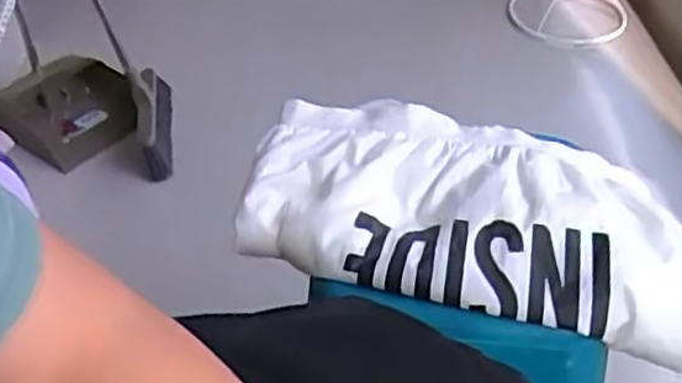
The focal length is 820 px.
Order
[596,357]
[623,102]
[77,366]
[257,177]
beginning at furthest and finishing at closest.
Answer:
[623,102]
[257,177]
[596,357]
[77,366]

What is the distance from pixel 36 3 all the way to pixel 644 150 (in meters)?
1.28

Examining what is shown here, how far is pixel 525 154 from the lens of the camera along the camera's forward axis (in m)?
0.79

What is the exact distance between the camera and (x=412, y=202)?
80.7 cm

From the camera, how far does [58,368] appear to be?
1.189ft

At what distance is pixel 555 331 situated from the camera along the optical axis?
70.6 centimetres

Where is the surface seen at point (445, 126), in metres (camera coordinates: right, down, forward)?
(0.108, -0.067, 0.839)

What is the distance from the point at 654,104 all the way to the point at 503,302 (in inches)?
42.14

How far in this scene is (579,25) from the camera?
1.77 m

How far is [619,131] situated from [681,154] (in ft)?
0.46

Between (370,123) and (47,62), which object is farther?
(47,62)

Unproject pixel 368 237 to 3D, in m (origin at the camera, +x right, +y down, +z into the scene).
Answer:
(0.026, 0.043, 0.769)

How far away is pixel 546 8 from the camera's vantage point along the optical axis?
1.81 meters

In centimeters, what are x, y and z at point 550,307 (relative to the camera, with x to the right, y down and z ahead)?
(18.2, 10.1, 70.6)

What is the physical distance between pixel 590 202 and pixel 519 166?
8.0cm

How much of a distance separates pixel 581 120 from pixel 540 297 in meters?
1.14

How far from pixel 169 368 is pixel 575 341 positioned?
437 millimetres

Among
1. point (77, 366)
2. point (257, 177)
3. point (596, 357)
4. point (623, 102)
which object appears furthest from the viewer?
point (623, 102)

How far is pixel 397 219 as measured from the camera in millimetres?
783

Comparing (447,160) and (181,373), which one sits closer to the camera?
(181,373)

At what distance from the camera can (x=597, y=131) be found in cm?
175.3

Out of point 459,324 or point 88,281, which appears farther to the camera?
point 459,324

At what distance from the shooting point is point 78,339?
36.7cm
